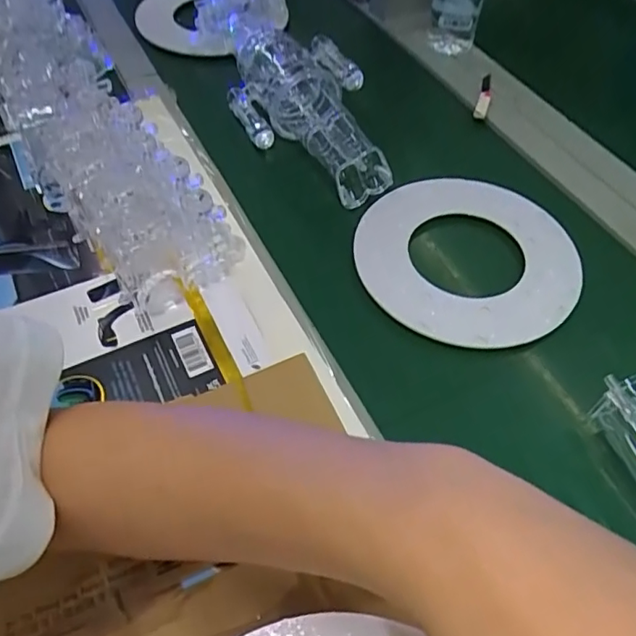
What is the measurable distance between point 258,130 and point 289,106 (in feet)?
0.16

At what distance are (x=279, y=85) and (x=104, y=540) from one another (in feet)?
1.43

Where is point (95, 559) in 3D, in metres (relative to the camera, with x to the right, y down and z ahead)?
(-0.134, 0.145, 0.341)

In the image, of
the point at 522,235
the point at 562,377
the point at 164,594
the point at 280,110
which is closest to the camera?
the point at 164,594

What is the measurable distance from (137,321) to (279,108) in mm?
278

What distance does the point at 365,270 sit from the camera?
0.48 meters

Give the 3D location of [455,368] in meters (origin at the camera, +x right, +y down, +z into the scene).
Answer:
(0.109, 0.040, 0.452)

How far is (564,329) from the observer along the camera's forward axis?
457 millimetres

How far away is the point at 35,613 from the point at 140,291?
0.22 meters

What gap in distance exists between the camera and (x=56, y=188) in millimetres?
507

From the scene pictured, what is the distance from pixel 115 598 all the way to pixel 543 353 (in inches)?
13.60

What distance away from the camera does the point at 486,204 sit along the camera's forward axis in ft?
1.73

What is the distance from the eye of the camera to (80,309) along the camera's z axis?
0.45 meters

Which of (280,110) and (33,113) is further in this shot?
(280,110)

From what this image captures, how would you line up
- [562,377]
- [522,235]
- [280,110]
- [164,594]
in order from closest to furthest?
[164,594], [562,377], [522,235], [280,110]

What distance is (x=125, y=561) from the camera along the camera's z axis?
0.34 metres

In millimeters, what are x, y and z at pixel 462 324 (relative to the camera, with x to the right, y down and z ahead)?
(116, 5, 456)

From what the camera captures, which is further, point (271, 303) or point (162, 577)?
point (271, 303)

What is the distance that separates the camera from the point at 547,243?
1.630 ft

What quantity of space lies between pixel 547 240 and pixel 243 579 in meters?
0.37

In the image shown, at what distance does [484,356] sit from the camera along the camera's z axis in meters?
0.45

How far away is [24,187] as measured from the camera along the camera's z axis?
0.53 m

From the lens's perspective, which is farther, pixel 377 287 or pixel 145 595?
pixel 377 287
